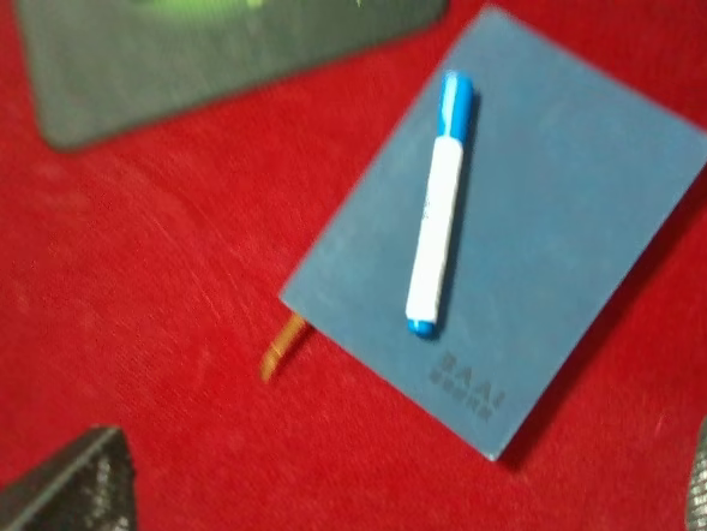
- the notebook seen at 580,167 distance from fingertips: 331 mm
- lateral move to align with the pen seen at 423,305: right by 26 mm
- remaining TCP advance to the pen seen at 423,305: 269 mm
